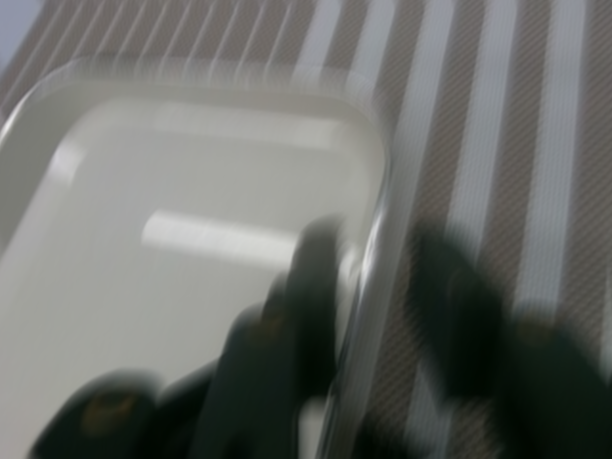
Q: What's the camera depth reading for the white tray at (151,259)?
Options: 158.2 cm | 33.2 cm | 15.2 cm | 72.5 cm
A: 15.2 cm
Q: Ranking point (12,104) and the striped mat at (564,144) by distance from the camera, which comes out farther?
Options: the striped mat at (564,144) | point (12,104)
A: point (12,104)
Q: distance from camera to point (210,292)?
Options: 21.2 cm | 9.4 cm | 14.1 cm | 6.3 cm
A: 14.1 cm
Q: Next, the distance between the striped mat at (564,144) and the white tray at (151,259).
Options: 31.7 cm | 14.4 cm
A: 14.4 cm
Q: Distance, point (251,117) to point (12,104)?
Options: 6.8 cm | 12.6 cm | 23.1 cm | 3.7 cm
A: 12.6 cm
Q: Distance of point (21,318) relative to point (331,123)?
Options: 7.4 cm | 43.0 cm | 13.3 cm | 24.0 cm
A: 13.3 cm
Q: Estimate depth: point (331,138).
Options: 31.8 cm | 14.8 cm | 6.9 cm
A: 14.8 cm
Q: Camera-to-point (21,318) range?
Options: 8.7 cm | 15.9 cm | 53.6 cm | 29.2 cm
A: 15.9 cm
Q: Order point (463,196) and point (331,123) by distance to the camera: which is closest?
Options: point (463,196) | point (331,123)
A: point (463,196)
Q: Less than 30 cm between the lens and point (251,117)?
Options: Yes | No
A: Yes
